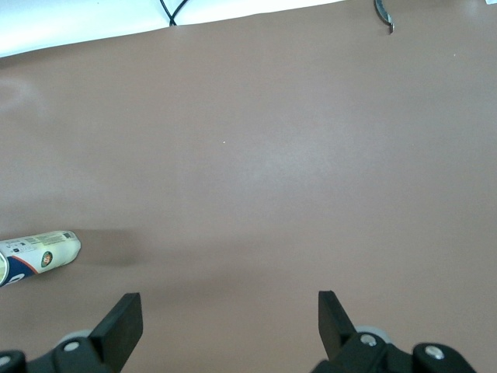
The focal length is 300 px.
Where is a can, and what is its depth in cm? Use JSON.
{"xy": [38, 256], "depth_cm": 52.0}
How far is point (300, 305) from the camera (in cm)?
65.2
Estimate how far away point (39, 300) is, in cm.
65.4
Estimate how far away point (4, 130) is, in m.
0.661
